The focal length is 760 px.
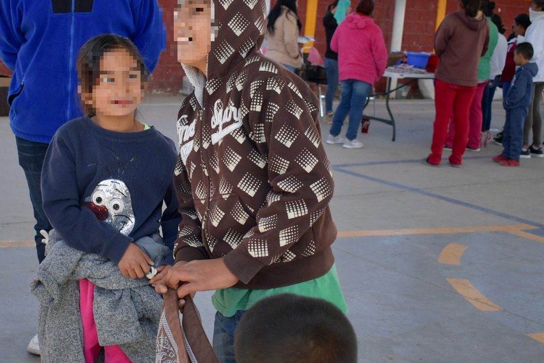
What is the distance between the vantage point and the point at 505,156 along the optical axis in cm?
893

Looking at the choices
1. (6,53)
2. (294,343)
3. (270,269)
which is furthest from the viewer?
(6,53)

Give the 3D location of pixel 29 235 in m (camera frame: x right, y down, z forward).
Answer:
(-1.53, 0.34, 4.70)

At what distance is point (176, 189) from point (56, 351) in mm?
614

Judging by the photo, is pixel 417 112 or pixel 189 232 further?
pixel 417 112

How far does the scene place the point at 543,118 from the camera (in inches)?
564

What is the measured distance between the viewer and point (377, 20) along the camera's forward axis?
16.6 metres

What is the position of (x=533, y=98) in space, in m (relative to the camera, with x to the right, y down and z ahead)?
(3.10, -0.99, 9.58)

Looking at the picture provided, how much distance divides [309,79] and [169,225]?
28.0 feet

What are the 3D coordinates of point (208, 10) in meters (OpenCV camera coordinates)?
(-0.15, -0.41, 1.85)

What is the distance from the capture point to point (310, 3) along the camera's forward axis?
15439 millimetres

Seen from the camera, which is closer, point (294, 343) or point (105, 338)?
point (294, 343)

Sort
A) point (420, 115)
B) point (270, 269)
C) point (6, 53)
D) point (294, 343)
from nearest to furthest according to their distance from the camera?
point (294, 343) → point (270, 269) → point (6, 53) → point (420, 115)

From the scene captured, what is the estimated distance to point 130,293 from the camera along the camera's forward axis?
7.26ft

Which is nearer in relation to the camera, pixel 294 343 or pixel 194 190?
pixel 294 343

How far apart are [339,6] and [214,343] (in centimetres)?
939

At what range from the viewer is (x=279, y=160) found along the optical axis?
1.76 m

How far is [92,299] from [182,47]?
84 centimetres

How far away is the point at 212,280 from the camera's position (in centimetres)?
178

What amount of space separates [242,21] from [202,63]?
15 centimetres

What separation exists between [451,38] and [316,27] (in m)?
7.99

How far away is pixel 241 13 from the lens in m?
1.85

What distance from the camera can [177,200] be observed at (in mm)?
2281
